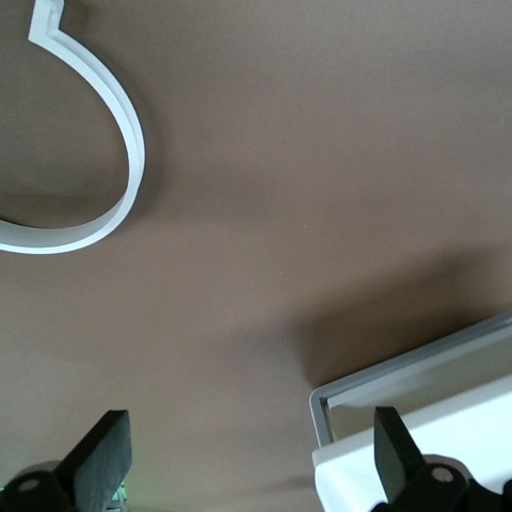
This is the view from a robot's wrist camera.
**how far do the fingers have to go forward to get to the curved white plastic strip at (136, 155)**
13 centimeters along the approach axis.

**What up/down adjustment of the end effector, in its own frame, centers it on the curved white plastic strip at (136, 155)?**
12 centimeters up in the wrist view.

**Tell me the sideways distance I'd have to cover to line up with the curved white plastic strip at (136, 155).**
I'd say 9 centimeters left.

